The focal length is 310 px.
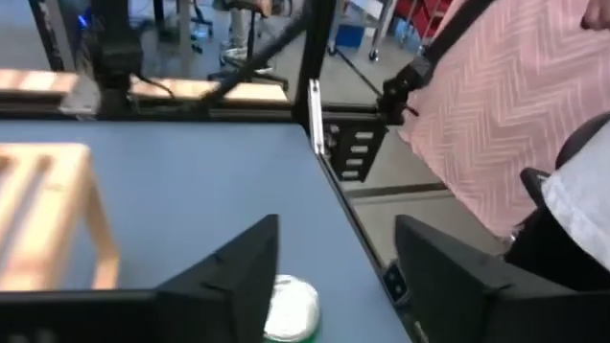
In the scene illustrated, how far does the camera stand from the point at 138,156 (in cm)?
54.2

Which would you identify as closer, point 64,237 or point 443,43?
point 64,237

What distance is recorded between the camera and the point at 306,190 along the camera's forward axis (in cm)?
56.0

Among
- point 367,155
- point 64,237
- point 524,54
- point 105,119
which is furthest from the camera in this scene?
point 524,54

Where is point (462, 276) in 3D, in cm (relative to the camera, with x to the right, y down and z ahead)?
(3.4, 2.3, 6.6)

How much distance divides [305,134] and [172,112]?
11.25 inches

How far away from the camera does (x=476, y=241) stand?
1820 mm

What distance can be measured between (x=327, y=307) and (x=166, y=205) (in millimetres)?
277

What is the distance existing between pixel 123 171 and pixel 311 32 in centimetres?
41.8

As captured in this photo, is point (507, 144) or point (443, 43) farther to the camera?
point (507, 144)

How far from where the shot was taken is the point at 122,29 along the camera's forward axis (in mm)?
538

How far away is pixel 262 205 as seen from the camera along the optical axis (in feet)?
1.671

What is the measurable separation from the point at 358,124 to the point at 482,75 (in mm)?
1536

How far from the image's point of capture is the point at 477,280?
61mm

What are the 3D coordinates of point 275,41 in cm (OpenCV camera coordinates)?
(-5.5, -24.7, 59.2)

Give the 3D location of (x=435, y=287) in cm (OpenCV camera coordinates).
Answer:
(3.3, 2.9, 7.7)

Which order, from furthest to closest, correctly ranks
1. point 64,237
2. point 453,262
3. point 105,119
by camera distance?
point 105,119 > point 64,237 > point 453,262

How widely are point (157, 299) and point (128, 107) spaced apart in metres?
0.675

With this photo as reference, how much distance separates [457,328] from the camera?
0.068 m

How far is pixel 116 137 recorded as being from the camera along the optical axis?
56.8 cm

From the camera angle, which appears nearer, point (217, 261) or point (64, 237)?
point (217, 261)

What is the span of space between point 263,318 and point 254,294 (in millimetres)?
13

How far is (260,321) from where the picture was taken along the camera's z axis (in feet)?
0.259
